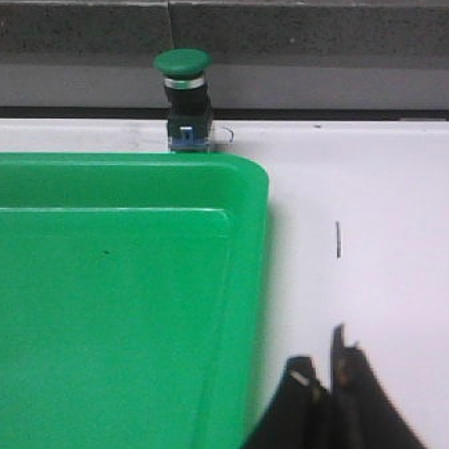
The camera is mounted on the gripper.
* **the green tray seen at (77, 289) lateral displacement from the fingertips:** Left: 13.4cm
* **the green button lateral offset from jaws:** Left: 9.7cm
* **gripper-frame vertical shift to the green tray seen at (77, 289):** Down: 8.8cm
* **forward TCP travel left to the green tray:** 22.3cm
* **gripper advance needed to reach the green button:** 35.1cm
